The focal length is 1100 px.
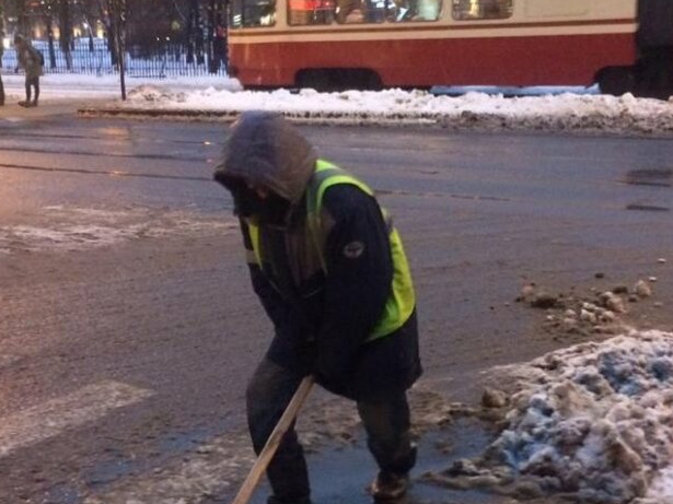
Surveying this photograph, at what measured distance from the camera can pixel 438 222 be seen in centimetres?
981

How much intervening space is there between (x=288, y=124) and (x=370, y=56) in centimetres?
2254

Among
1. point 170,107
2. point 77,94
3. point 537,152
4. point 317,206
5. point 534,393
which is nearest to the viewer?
point 317,206

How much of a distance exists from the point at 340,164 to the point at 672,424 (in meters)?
9.63

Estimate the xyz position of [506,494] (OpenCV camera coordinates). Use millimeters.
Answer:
(652, 933, 4190)

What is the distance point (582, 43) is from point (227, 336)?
720 inches

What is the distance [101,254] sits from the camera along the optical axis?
870cm

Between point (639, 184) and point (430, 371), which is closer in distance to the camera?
point (430, 371)

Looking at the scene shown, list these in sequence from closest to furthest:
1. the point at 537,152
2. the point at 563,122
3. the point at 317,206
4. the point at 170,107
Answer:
1. the point at 317,206
2. the point at 537,152
3. the point at 563,122
4. the point at 170,107

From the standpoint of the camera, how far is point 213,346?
20.6 feet

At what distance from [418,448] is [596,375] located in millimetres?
877

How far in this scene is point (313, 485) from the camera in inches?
175

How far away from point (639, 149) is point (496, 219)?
20.8 ft

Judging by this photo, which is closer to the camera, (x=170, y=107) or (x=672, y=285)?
(x=672, y=285)

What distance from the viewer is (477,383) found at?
5505mm

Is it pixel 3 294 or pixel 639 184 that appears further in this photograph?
pixel 639 184

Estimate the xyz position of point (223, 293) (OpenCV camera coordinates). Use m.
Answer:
(-0.76, 0.28, 7.41)

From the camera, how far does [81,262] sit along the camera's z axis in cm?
840

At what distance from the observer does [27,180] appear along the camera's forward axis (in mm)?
13047

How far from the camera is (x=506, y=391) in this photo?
5296 millimetres

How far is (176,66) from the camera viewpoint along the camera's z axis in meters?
45.9

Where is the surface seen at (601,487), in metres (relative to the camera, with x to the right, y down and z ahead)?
(1.00, 0.89, 4.13)

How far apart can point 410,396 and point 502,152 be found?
10.3 m
